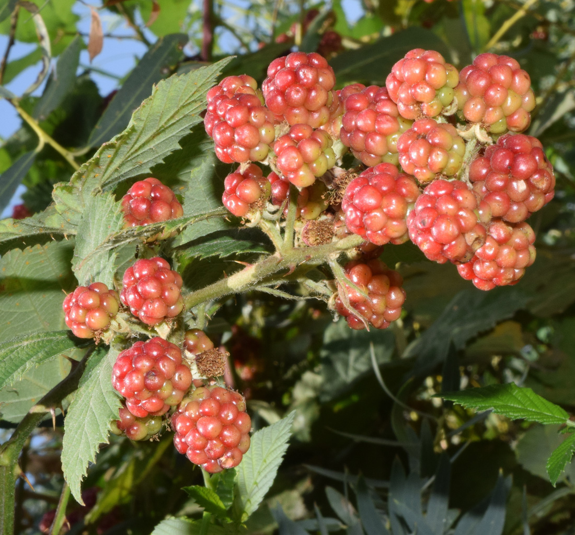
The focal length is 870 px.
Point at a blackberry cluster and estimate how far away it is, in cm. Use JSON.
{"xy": [404, 166], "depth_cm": 18.1}
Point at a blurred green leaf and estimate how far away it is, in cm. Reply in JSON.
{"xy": [510, 403], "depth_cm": 21.9}
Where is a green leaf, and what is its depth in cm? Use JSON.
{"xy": [141, 139], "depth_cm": 20.9}
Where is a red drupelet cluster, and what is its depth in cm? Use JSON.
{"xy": [239, 120], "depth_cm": 18.5}
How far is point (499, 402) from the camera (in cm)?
21.8
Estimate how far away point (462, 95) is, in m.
0.185
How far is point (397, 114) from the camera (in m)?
0.189
